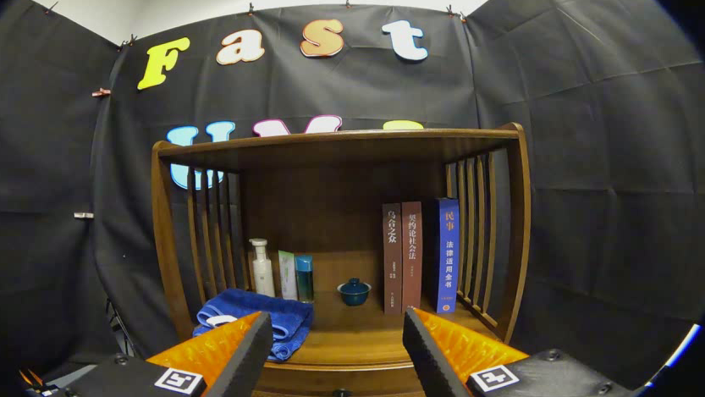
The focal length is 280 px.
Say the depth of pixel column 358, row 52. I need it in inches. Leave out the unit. 46.8
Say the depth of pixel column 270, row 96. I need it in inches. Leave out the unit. 44.7
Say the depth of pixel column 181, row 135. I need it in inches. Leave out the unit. 41.2
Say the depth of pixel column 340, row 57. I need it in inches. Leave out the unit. 46.5
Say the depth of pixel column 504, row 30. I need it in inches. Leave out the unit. 37.4
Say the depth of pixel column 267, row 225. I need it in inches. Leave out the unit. 28.1
